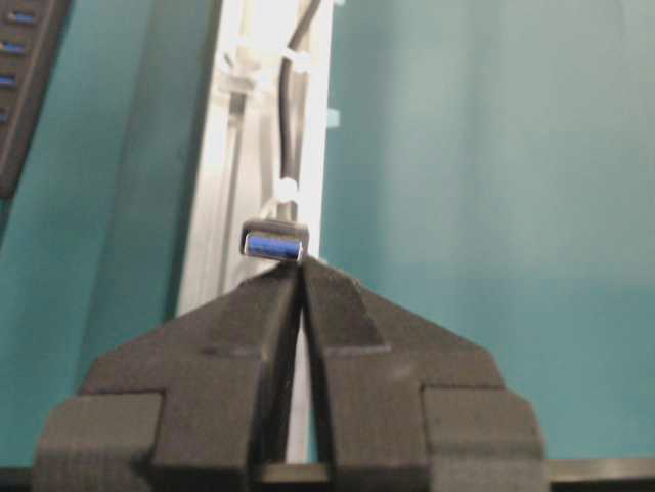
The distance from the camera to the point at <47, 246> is thirty-one centimetres.
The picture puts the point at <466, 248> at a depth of thirty-four centimetres.
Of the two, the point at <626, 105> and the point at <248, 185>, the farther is the point at <626, 105>.
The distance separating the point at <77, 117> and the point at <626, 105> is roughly thirty-two centimetres.
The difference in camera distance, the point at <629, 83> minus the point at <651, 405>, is nine centimetres.
